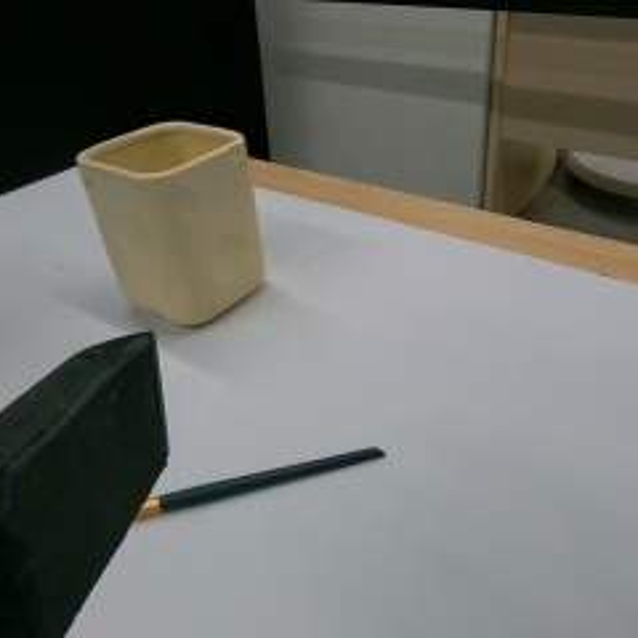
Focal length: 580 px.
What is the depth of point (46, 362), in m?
0.357
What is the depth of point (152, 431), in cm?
8.7
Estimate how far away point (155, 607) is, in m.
0.228
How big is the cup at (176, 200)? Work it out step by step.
Physical size ≈ 13.6 cm
Edge pixels: (151, 125), (215, 317)
Size in pixels = √((215 − 151)² + (317 − 125)²) = 202 px
